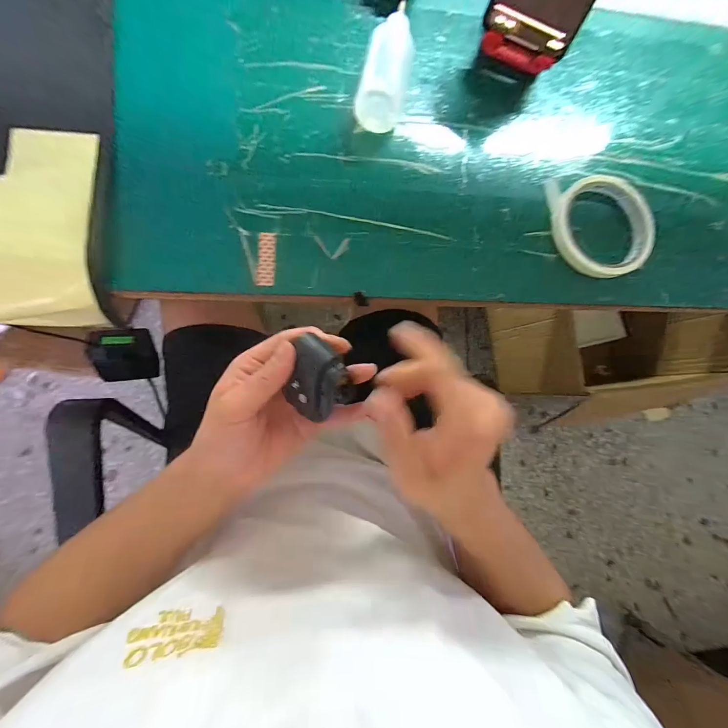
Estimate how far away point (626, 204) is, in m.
0.280
